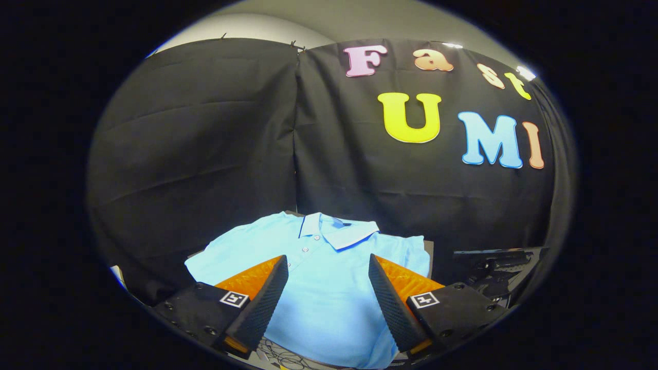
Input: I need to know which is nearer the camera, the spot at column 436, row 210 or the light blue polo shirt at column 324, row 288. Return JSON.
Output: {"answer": "light blue polo shirt at column 324, row 288"}
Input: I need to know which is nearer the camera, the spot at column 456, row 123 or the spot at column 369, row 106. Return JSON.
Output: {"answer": "spot at column 456, row 123"}
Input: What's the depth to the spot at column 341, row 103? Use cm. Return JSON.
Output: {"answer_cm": 80.9}
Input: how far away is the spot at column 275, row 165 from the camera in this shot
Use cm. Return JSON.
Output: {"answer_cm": 84.7}
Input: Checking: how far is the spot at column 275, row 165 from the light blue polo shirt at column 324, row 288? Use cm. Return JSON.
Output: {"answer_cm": 79.3}
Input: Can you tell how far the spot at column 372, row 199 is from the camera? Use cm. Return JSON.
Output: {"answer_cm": 89.0}
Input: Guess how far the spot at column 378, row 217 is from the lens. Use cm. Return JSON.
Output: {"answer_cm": 90.0}
